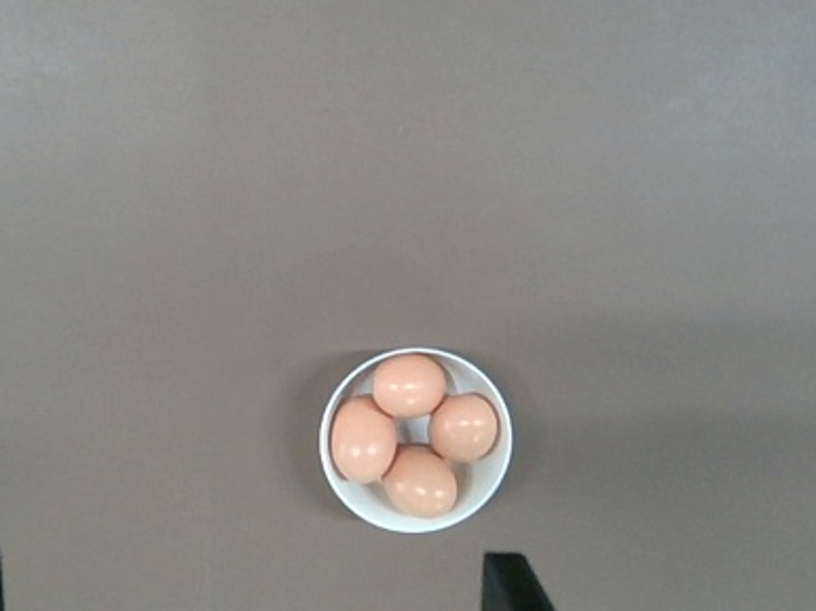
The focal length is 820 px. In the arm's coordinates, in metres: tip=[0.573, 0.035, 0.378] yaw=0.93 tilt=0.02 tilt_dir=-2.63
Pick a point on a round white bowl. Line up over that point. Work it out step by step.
Round white bowl: at (358, 497)
Where the gripper would land: (291, 300)
Gap right in the picture ≈ 0.041 m
Gap up in the picture ≈ -0.120 m
Picture right, in the arm's axes = (cos(yaw), sin(yaw)) = (cos(0.93), sin(0.93)) = (0.598, 0.802)
Picture up, in the arm's axes = (-sin(yaw), cos(yaw)) = (-0.802, 0.598)
Move = gap right × picture right + gap up × picture up = 0.041 × (0.598, 0.802) + (-0.120) × (-0.802, 0.598) = (0.121, -0.039) m
Goal = tip + move = (0.573, 0.035) + (0.121, -0.039) = (0.694, -0.004) m
Length of the move = √(0.121² + (-0.039)²) = 0.127 m
Already lined up (within 0.02 m)? 0.127 ≥ 0.02, so no
